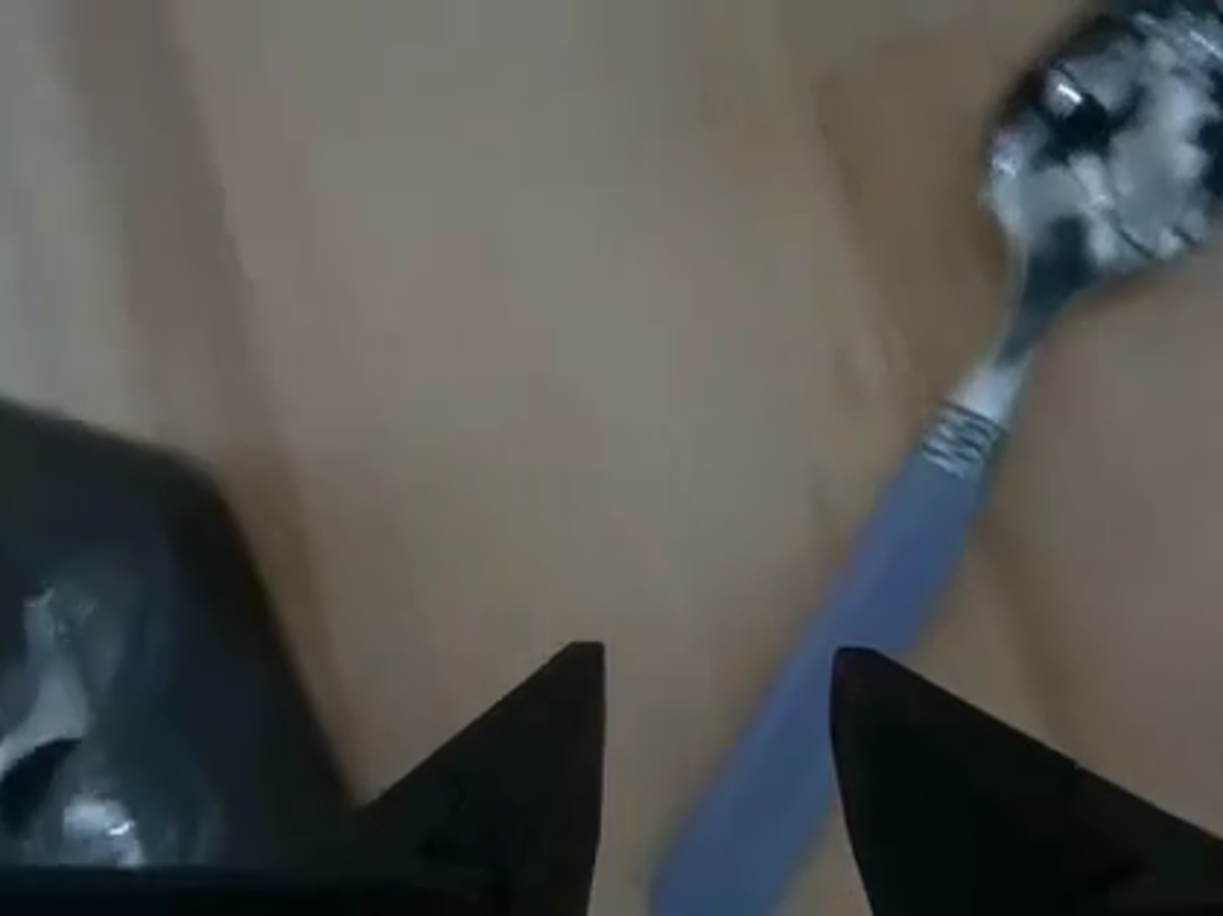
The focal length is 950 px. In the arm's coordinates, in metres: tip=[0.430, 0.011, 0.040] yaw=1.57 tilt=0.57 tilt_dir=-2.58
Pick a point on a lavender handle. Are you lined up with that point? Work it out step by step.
Lavender handle: at (748, 832)
Where the gripper would land: (795, 689)
Error right in the image ≈ -0.008 m
Error up in the image ≈ -0.022 m
Image right, in the arm's axes = (cos(yaw), sin(yaw)) = (cos(1.57), sin(1.57)) = (0.001, 1.000)
Image up, in the arm's axes = (-sin(yaw), cos(yaw)) = (-1.000, 0.001)
Move = error right * image right + error up * image up = -0.008 * (0.001, 1.000) + (-0.022) * (-1.000, 0.001) = (0.022, -0.008) m
New position = tip + move = (0.430, 0.011) + (0.022, -0.008) = (0.452, 0.003) m
Length of the move = sqrt(0.022^2 + (-0.008)^2) = 0.023 m
Lined up (within 0.02 m)? 0.023 >= 0.02, so no
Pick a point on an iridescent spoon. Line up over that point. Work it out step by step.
Iridescent spoon: at (1125, 135)
Where the gripper would land: (795, 689)
Error right in the image ≈ 0.050 m
Error up in the image ≈ 0.079 m
Image right, in the arm's axes = (cos(yaw), sin(yaw)) = (cos(1.57), sin(1.57)) = (0.001, 1.000)
Image up, in the arm's axes = (-sin(yaw), cos(yaw)) = (-1.000, 0.001)
Move = error right * image right + error up * image up = 0.050 * (0.001, 1.000) + 0.079 * (-1.000, 0.001) = (-0.079, 0.050) m
New position = tip + move = (0.430, 0.011) + (-0.079, 0.050) = (0.351, 0.061) m
Length of the move = sqrt((-0.079)^2 + 0.050^2) = 0.093 m
Lined up before moving (within 0.02 m)? 0.093 >= 0.02, so no
